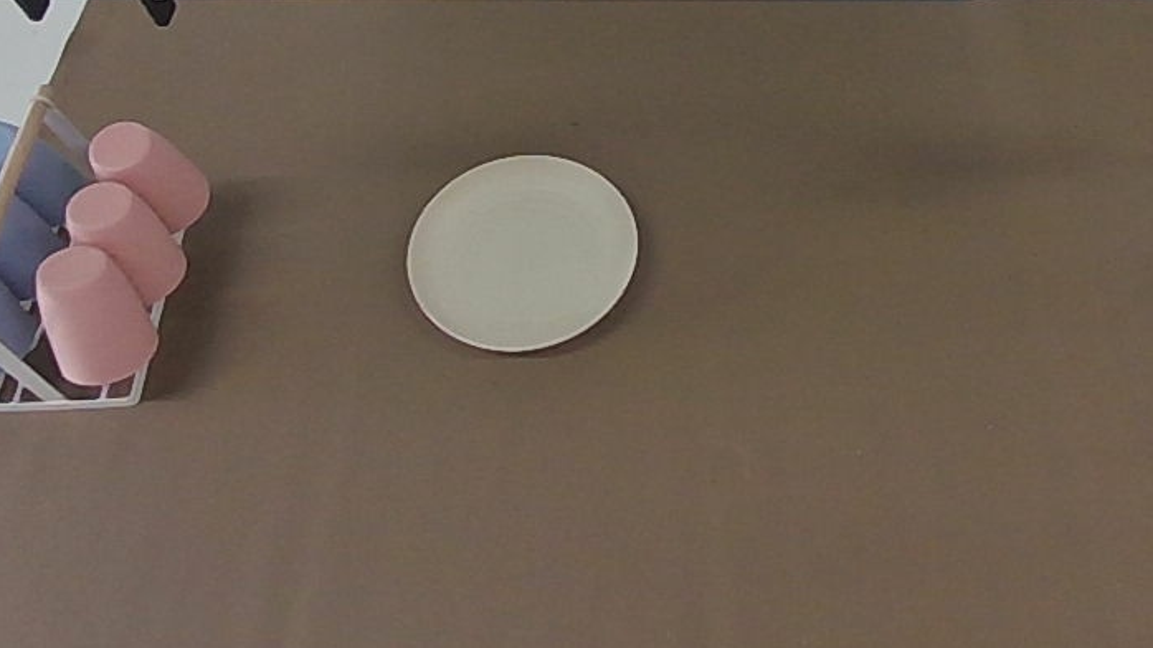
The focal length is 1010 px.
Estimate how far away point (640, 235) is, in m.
1.025
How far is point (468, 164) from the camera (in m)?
1.096
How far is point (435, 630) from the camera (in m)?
0.822
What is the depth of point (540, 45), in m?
1.200
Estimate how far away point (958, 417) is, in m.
0.935
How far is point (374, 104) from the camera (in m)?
1.141
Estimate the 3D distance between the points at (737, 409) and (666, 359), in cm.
8.3
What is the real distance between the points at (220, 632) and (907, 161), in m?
0.780
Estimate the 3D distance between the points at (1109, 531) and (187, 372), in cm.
84.5
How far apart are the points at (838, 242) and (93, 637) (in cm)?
73.4
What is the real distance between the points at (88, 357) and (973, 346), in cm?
78.5
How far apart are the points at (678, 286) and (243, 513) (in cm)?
43.5
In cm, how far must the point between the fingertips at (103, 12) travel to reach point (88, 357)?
30.5
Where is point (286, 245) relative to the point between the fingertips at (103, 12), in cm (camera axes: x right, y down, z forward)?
0.7, 18.3, 30.0
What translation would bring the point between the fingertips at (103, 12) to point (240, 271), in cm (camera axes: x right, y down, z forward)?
-3.3, 20.8, 28.4
